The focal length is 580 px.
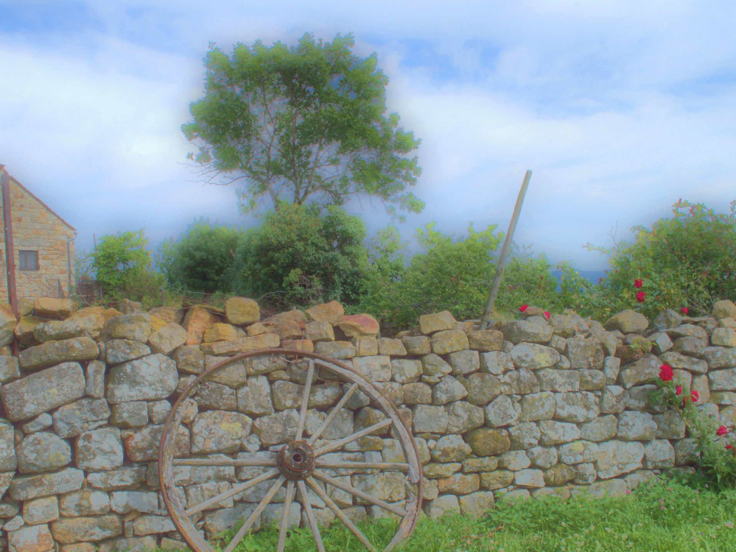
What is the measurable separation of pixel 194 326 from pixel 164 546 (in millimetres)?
1421

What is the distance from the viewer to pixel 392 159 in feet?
67.3

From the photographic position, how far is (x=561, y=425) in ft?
15.8

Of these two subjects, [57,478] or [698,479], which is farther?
[698,479]

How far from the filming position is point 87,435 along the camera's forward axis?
3.48 meters

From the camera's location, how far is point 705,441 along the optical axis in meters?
5.07

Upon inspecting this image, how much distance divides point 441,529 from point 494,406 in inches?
41.1

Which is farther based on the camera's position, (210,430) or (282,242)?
(282,242)

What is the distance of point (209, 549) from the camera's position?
11.2 ft

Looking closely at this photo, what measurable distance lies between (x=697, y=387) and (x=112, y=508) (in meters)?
4.88

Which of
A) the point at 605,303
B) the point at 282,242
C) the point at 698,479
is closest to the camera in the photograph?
the point at 698,479

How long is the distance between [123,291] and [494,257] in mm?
8816

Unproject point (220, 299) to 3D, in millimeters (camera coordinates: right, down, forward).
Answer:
(-2784, 450, 10795)

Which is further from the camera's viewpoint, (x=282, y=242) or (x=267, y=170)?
(x=267, y=170)

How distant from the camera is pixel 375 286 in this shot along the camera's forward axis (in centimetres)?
679

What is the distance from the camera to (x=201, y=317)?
397 cm

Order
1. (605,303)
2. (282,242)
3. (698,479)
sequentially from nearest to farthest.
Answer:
(698,479)
(605,303)
(282,242)

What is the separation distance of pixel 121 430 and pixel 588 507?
3386mm

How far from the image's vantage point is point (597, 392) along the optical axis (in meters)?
5.02

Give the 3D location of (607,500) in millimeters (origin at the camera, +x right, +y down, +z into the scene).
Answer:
(1859, 1755, 4617)

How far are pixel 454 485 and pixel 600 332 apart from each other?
1937 mm

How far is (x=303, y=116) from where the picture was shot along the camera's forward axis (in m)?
19.7

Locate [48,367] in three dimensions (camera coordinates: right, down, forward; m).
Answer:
(-1.98, 0.57, 3.48)
